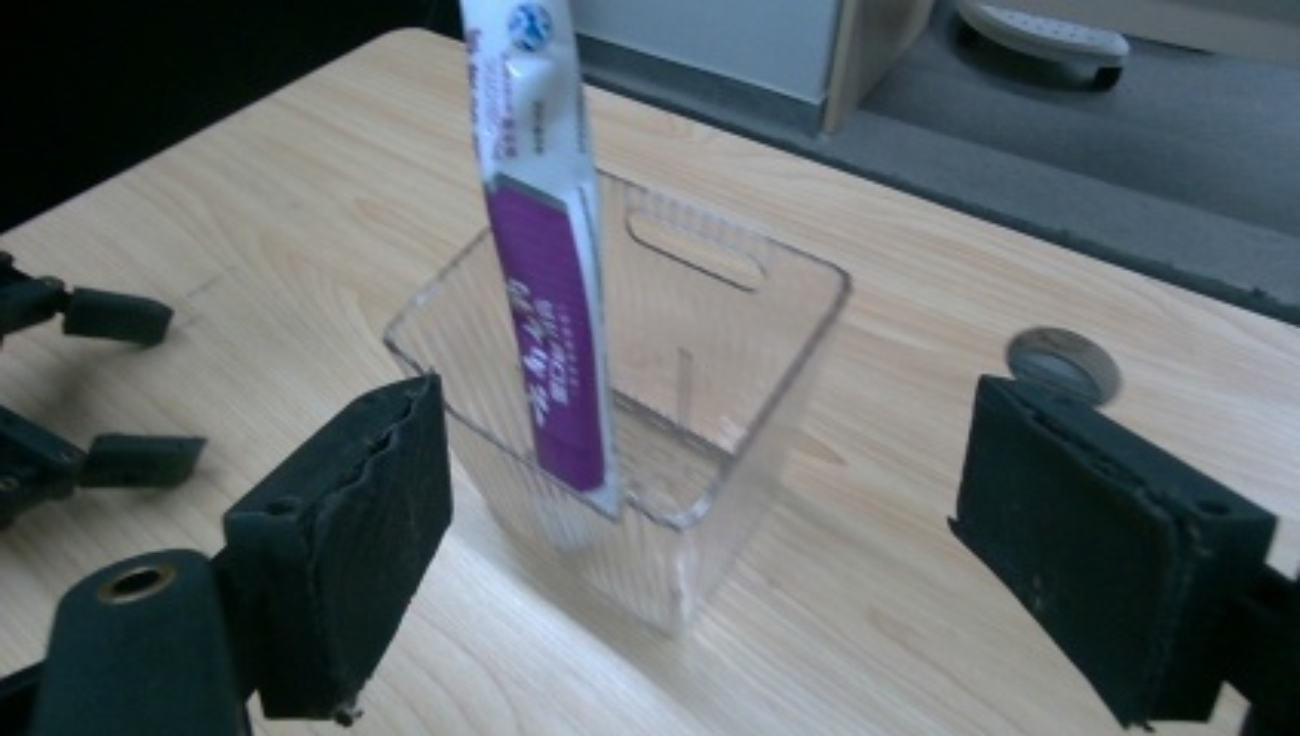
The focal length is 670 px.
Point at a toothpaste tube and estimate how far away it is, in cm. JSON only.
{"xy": [522, 44], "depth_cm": 18.5}
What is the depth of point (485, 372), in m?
0.236
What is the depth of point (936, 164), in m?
1.396
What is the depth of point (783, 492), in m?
0.277
